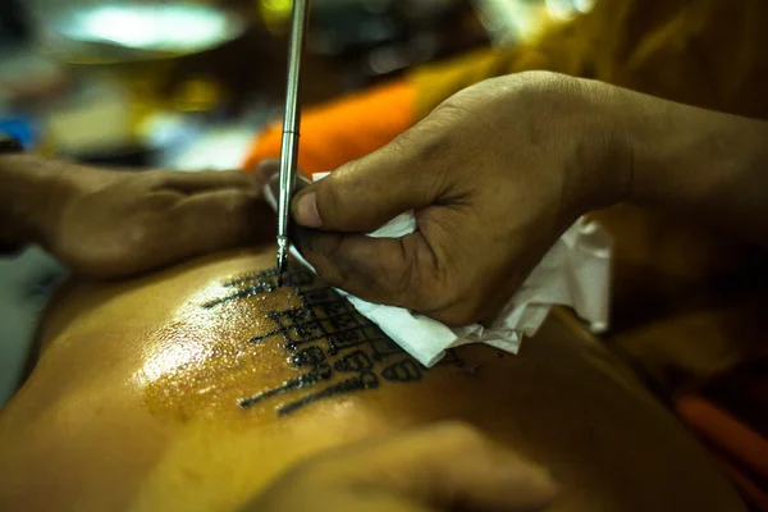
- Depth reading at the white cloth near (x=521, y=314) (meters)? Roughly is fine.
= 0.35
